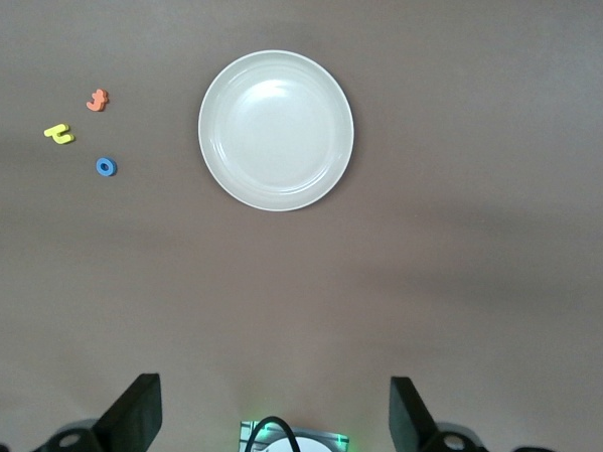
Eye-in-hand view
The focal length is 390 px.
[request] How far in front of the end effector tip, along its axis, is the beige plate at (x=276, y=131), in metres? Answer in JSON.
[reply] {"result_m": 0.370}
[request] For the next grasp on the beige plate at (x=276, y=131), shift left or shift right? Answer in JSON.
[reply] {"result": "left"}
